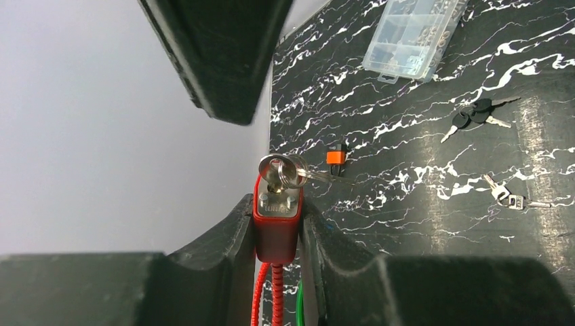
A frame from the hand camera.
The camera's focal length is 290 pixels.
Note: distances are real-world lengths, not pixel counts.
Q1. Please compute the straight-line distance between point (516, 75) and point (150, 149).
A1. about 71.1cm

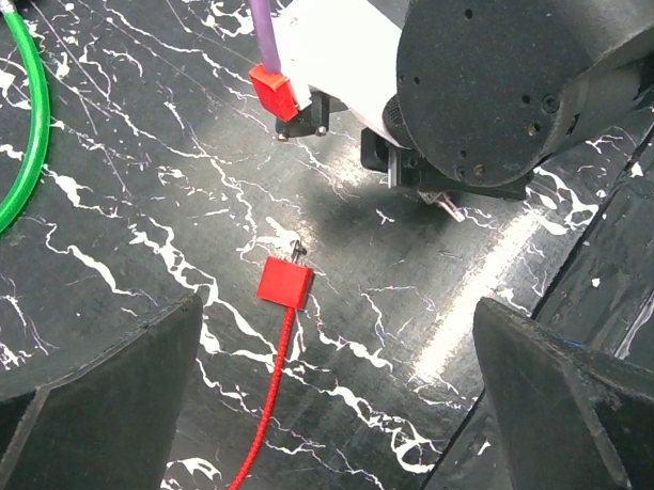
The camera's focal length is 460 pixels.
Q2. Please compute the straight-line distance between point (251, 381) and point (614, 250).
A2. about 29.1cm

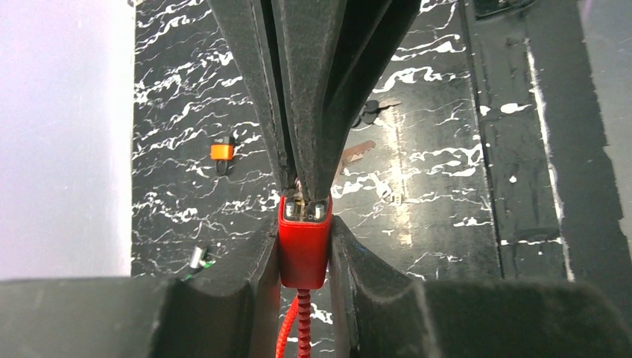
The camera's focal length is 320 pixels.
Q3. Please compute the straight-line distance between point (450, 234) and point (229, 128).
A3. about 42.0cm

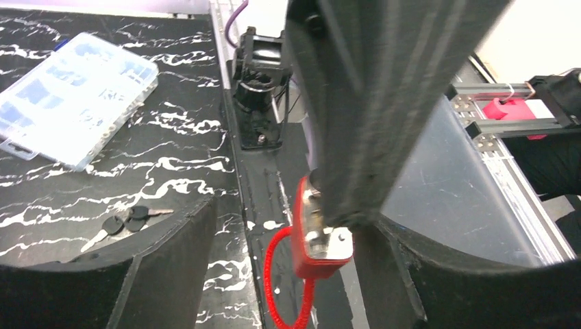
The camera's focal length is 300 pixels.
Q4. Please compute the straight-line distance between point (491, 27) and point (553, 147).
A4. about 96.0cm

